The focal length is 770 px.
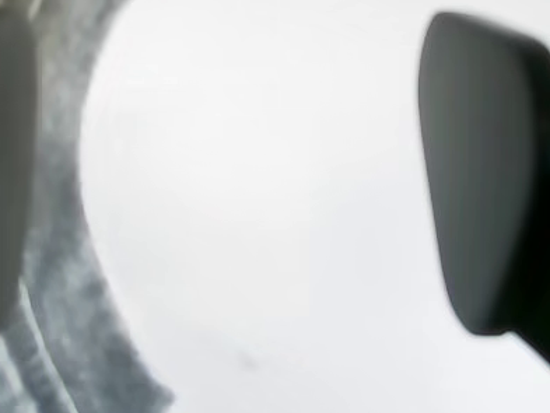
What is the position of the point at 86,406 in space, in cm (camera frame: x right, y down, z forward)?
(-5.3, 5.5, 21.9)

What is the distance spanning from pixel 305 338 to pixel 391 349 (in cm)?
2.6

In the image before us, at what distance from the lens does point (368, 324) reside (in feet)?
0.763

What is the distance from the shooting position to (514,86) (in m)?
0.081

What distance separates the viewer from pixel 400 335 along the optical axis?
235mm

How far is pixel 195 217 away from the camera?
0.719 feet

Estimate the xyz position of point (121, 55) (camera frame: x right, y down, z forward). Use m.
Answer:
(-0.043, -0.042, 0.208)

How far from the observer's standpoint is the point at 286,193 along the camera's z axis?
222mm

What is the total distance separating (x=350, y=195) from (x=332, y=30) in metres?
0.048

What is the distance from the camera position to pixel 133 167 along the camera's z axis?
0.214 metres

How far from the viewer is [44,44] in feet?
0.664

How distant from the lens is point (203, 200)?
0.717 ft

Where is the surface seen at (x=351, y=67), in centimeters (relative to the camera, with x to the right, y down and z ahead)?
(2.2, -4.0, 22.0)

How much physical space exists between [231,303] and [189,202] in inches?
1.24

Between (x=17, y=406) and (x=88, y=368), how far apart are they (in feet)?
0.070

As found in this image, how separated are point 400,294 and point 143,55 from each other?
0.335 ft

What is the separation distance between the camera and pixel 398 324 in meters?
0.234
